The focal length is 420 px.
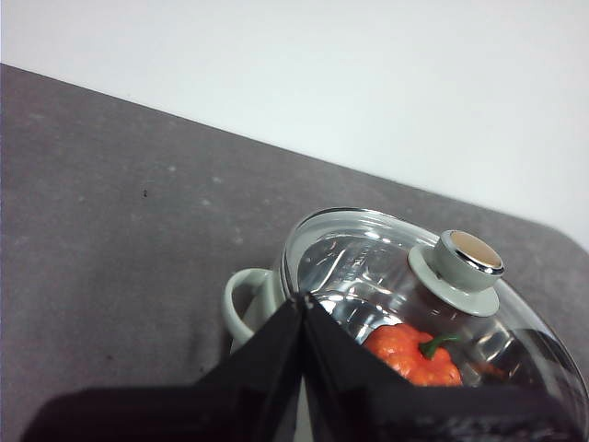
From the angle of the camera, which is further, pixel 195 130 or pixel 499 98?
pixel 499 98

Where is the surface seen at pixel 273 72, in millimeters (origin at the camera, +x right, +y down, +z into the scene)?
(-49, -267, 748)

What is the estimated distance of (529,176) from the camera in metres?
1.001

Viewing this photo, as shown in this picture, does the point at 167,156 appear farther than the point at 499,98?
No

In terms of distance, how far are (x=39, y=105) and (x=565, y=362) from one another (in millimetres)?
703

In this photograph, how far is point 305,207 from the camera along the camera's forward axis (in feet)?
2.190

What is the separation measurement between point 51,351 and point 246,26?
0.576 meters

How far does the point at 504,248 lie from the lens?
86.1 cm

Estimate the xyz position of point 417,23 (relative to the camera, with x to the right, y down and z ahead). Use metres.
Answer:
(0.203, -0.348, 0.737)

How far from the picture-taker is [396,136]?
0.869 meters

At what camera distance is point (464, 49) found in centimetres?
77.8

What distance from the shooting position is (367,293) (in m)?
0.426

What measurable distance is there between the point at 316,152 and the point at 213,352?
56.2cm

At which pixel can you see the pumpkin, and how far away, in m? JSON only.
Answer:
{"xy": [411, 354], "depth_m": 0.316}

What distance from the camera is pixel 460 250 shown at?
28.0 cm

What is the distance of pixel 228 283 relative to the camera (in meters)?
0.273

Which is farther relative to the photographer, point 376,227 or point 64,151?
point 64,151

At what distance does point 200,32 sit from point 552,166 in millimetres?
836
